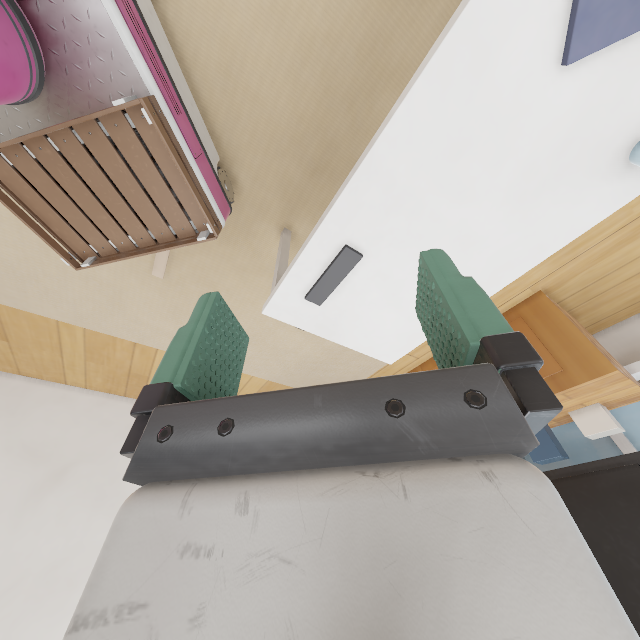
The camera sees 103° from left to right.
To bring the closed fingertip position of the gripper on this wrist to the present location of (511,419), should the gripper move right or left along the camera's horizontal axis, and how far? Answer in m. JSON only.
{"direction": "right", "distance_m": 0.039}

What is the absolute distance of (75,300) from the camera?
1325 millimetres

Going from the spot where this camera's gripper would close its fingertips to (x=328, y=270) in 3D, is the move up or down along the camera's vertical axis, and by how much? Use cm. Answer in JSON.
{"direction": "up", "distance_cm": 11.9}

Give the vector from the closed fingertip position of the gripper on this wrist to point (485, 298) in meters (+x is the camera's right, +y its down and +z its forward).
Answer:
(0.054, 0.003, -0.047)

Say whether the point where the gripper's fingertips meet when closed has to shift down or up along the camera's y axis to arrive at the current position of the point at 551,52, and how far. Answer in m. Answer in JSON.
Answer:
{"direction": "up", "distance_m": 0.402}

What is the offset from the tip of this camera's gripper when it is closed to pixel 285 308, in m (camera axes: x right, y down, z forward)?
(-0.106, -0.025, 0.640)

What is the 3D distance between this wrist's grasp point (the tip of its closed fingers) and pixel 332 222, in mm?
496

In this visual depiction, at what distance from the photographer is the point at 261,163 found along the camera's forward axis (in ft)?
2.923

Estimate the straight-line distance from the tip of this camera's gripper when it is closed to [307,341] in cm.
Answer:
149.3

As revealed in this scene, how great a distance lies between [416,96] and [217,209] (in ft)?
1.897

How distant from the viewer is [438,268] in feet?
0.329

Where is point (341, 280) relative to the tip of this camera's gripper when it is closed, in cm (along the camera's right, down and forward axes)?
(5.7, -9.6, 55.2)

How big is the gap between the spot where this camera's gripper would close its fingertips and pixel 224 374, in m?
0.059

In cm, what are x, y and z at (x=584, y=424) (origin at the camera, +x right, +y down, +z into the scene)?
(128.2, 50.6, 123.1)

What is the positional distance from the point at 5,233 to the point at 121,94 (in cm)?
100.1

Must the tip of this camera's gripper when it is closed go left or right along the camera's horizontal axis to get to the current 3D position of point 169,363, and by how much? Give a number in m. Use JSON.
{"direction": "left", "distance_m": 0.058}

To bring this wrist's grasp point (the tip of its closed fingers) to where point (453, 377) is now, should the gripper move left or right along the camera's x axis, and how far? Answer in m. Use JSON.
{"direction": "right", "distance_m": 0.032}

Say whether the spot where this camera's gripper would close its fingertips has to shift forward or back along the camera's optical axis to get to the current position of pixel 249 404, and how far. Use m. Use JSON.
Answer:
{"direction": "back", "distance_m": 0.062}

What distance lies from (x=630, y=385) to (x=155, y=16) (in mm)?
2076

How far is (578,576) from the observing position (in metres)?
0.037
